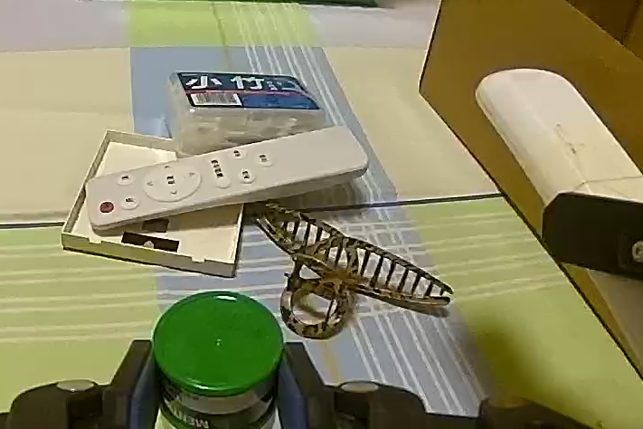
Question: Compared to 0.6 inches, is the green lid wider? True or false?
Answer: true

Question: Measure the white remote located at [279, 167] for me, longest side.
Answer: Probably 5.8 inches.

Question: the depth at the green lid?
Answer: 5.7 inches from the camera.

